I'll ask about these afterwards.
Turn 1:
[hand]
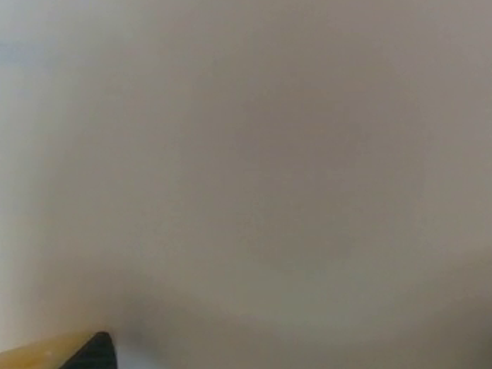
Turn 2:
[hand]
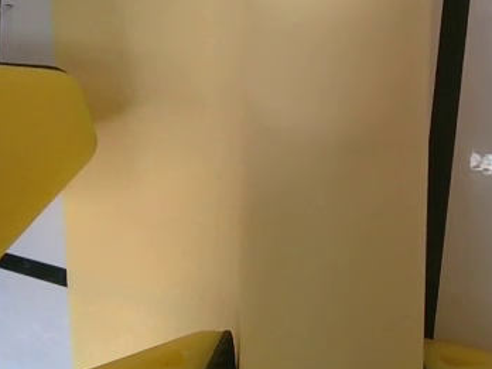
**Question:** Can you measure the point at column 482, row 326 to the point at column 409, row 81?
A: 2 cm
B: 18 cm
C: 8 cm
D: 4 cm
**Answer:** D

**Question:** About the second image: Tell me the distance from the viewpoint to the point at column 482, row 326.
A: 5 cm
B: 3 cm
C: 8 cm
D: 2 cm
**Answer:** C

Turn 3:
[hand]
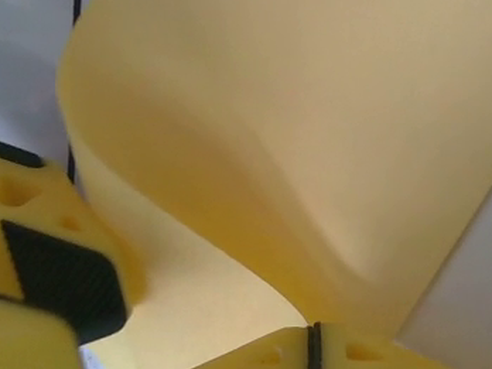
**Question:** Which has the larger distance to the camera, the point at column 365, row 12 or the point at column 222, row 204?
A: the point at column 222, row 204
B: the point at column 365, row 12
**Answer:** A

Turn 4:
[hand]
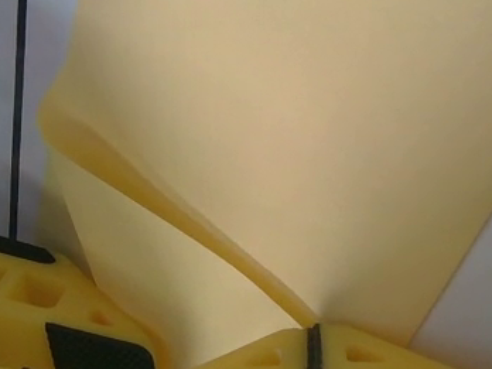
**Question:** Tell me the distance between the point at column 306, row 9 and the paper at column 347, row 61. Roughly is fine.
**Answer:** 1 cm

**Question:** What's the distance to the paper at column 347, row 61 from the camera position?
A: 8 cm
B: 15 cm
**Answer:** A

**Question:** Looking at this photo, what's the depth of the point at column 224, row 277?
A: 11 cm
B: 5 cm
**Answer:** A

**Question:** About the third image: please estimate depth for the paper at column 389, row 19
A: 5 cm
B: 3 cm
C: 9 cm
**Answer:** C

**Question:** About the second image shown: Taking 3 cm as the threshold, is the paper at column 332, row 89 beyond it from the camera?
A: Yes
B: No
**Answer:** A

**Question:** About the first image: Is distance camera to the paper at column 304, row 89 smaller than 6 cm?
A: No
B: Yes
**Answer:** A

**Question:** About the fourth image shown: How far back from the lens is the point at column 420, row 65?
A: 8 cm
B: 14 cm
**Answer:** A

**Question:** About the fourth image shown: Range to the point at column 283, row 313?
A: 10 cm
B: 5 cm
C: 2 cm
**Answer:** A

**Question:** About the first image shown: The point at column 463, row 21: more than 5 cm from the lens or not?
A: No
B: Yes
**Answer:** B

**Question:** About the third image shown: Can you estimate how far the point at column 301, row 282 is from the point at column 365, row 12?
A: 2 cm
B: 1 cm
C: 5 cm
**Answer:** C

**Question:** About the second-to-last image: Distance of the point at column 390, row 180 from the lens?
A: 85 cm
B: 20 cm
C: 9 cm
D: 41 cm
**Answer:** C

